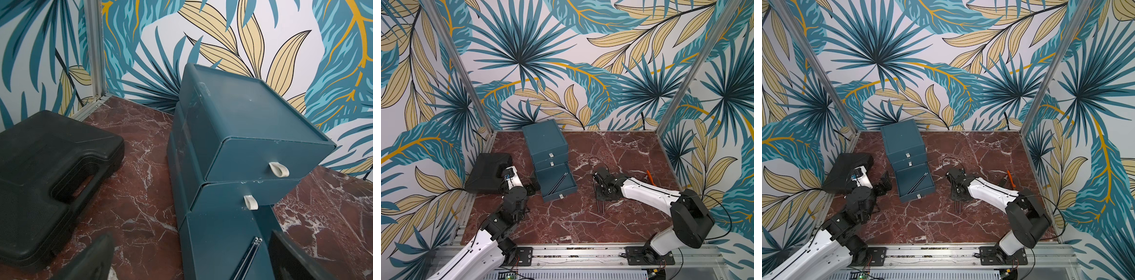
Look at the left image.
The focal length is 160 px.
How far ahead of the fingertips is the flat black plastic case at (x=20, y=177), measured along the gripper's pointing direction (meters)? 0.133 m.
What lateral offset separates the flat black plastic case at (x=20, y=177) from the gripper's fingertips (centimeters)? Left: 25.0 cm.
